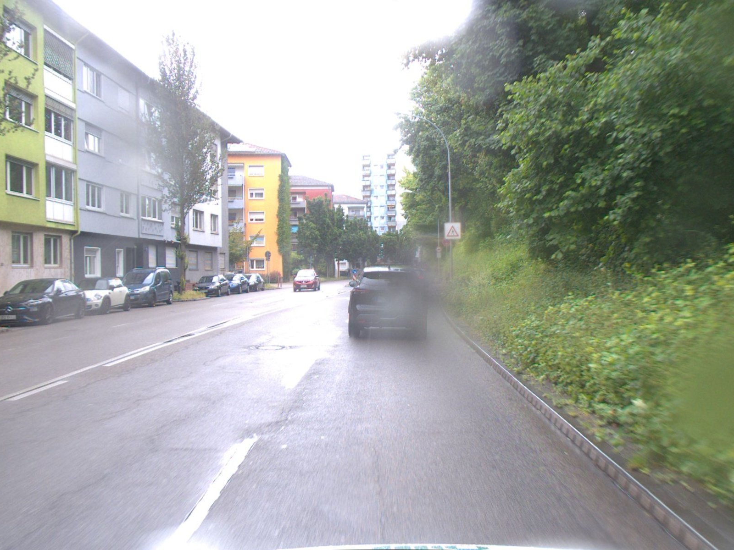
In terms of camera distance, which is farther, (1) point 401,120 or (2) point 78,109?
(1) point 401,120

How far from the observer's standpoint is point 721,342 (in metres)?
5.50

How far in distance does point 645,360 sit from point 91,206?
1488 inches

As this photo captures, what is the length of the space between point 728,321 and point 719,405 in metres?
1.85

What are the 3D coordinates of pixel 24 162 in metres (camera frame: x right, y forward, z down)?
(-14.62, 32.13, -4.60)

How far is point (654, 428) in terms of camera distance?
5550mm

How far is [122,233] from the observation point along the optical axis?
4343cm

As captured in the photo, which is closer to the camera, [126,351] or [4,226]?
[126,351]

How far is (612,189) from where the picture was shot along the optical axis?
1071 cm

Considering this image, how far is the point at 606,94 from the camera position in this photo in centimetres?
925

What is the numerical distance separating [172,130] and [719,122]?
37523 millimetres

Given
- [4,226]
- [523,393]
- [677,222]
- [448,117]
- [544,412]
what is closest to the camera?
[544,412]

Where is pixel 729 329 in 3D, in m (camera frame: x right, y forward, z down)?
(2.83, 5.71, 0.41)

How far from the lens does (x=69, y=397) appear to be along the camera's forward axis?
894cm

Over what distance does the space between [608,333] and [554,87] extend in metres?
4.60

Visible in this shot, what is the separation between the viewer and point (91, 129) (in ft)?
130

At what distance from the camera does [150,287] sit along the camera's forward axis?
35.1m

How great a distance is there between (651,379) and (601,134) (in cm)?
572

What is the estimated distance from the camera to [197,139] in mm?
43374

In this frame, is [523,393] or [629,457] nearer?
[629,457]

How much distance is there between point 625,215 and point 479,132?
5.96 meters

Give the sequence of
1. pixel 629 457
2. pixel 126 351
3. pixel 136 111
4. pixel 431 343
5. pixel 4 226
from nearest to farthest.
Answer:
pixel 629 457
pixel 126 351
pixel 431 343
pixel 4 226
pixel 136 111

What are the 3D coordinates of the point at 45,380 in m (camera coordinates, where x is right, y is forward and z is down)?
(-4.37, 10.22, 1.36)
